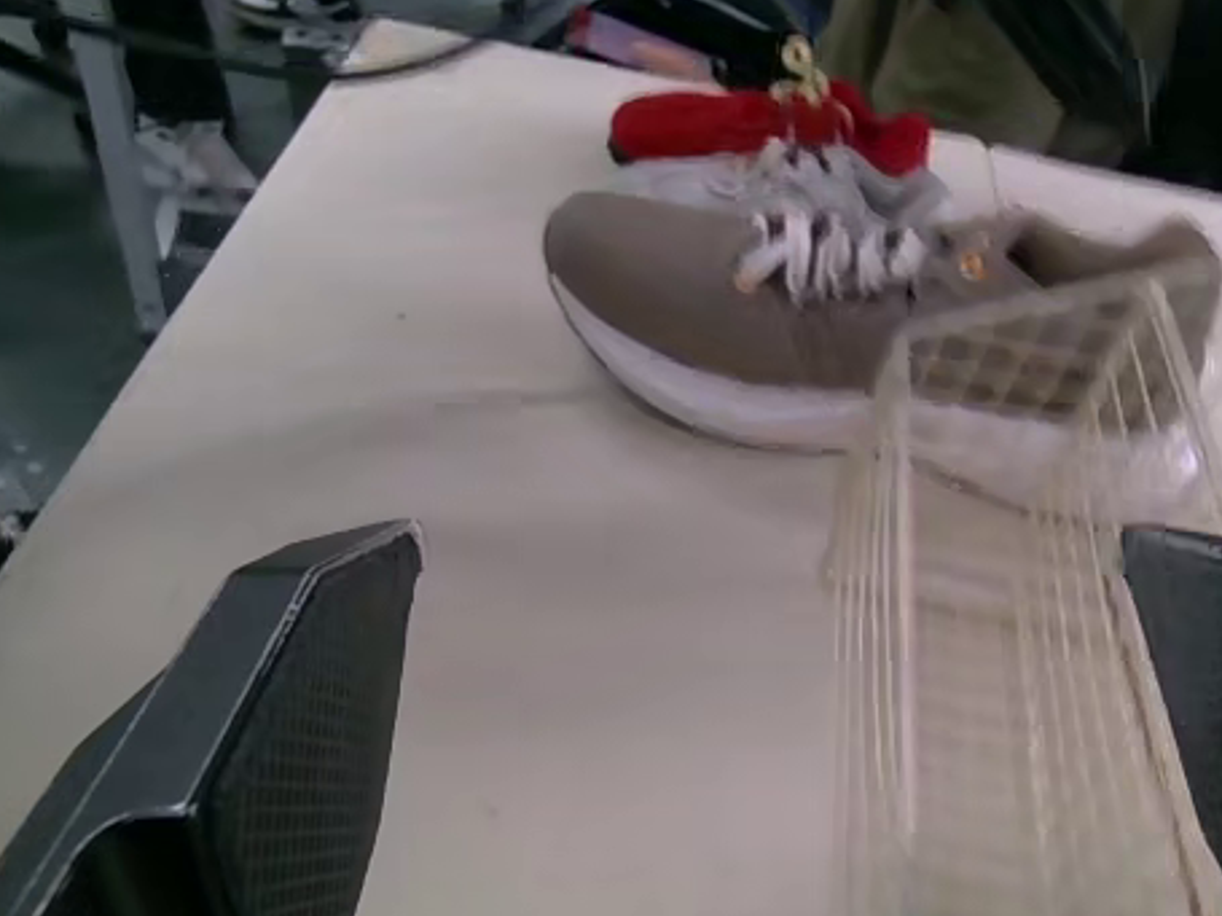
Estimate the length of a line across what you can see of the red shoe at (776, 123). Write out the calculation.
Actual size ≈ 14.8 cm
Endpoints: (614, 116), (928, 131)
Size in the image = √((928 - 614)² + (131 - 116)²) = 314 px
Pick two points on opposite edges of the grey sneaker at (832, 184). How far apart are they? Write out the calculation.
Actual size ≈ 14.0 cm
Endpoints: (637, 162), (947, 198)
Size in the image = √((947 - 637)² + (198 - 162)²) = 312 px
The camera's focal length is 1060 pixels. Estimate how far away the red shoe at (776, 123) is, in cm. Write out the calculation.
Depth = focal length × actual size / size in the image = 1060 × 14.8 / 314 = 50.0 cm
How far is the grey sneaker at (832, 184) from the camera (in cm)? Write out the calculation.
Depth = focal length × actual size / size in the image = 1060 × 14.0 / 312 = 47.6 cm
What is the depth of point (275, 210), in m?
0.48
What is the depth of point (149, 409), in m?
0.38
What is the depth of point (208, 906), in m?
0.06
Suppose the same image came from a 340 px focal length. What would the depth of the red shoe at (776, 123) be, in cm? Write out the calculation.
Depth = focal length × actual size / size in the image = 340 × 14.8 / 314 = 16.0 cm
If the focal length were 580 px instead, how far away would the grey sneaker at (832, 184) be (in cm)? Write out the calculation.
Depth = focal length × actual size / size in the image = 580 × 14.0 / 312 = 26.0 cm
